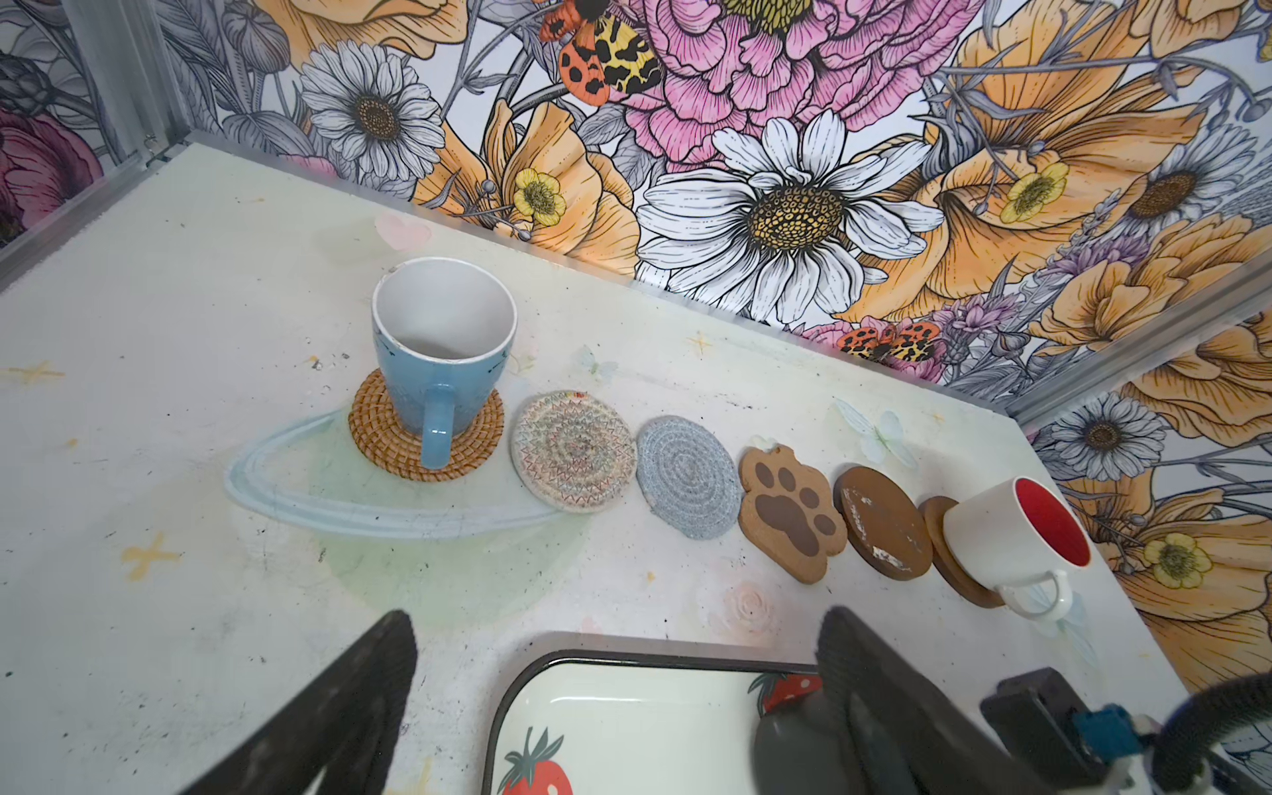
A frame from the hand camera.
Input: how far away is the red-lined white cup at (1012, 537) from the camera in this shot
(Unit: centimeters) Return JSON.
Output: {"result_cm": 40.8}
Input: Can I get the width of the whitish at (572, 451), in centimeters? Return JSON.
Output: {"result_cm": 10.4}
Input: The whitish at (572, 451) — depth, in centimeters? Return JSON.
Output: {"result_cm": 36.7}
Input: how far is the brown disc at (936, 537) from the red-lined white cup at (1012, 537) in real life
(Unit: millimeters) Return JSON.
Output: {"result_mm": 66}
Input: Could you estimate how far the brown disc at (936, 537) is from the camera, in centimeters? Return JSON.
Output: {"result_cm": 46.4}
